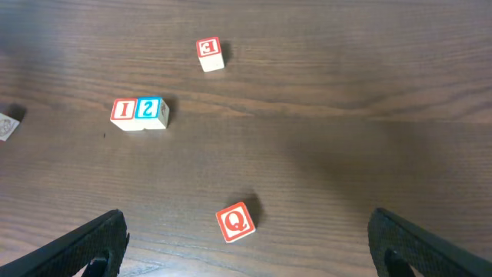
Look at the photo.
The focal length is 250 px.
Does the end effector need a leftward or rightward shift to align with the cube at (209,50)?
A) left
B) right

A

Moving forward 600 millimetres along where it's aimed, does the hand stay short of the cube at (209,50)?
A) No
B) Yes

A

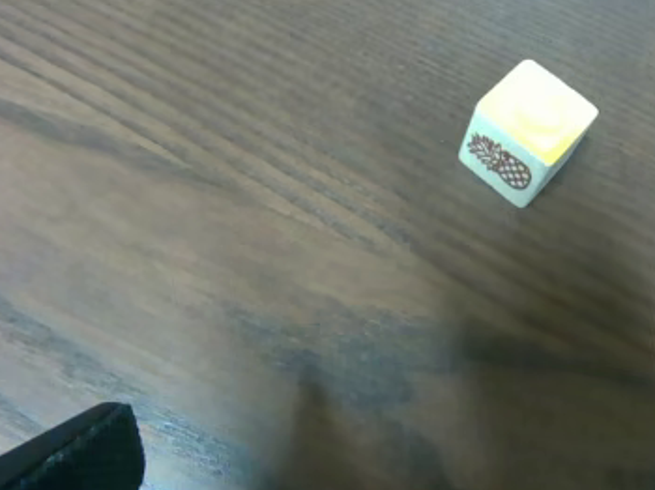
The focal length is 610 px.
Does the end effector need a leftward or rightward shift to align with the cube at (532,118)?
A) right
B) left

A

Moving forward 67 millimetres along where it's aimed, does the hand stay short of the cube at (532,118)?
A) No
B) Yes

B

